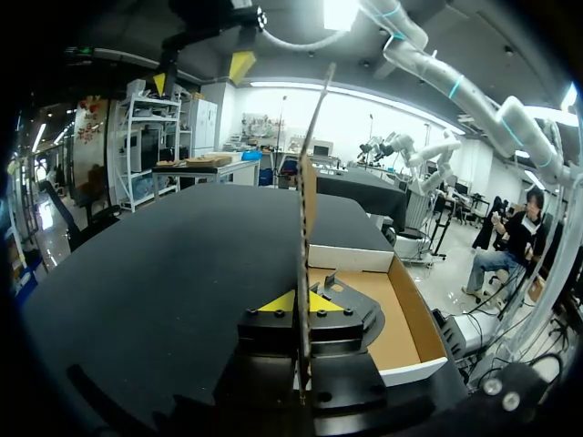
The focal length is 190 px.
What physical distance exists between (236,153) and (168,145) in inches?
86.69

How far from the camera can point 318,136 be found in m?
4.319

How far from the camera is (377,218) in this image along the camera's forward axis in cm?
134.0

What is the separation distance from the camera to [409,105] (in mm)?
3319

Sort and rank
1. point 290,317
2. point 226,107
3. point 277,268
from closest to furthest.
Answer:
point 290,317 → point 277,268 → point 226,107

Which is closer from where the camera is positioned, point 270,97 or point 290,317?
point 290,317

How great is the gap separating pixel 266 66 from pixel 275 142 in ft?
6.590

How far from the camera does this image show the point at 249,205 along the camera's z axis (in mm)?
551

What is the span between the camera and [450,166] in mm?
1249

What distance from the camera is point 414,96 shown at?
3163mm

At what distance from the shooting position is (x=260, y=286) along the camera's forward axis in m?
0.251

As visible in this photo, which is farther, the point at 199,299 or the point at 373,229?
the point at 373,229

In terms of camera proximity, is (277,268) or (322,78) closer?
(277,268)

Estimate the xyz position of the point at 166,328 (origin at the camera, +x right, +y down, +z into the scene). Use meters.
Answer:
(-0.150, 0.116, 0.153)

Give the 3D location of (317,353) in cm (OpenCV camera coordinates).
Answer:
(0.7, 5.1, 6.4)

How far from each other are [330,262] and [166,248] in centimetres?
29.6

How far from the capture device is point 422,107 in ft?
10.730

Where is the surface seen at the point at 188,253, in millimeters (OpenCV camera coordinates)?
(-196, 49, 292)

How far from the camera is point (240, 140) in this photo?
4.396m

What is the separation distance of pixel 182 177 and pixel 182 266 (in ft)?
12.117

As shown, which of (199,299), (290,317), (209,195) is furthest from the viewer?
(209,195)

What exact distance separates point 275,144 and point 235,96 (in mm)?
1790

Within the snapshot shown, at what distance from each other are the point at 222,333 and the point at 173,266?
15.5 cm
